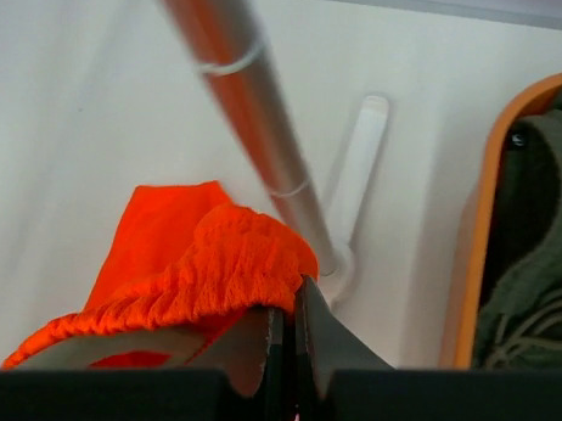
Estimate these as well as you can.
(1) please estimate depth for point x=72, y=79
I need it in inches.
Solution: 22.1 inches, roughly.
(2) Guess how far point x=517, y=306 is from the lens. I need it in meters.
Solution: Approximately 0.292 meters.
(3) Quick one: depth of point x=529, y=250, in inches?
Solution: 11.3 inches, roughly.
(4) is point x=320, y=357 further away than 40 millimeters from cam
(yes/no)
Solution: yes
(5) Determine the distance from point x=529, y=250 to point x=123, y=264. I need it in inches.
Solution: Looks like 14.4 inches.
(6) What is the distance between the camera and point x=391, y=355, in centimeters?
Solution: Roughly 42.9 centimeters.
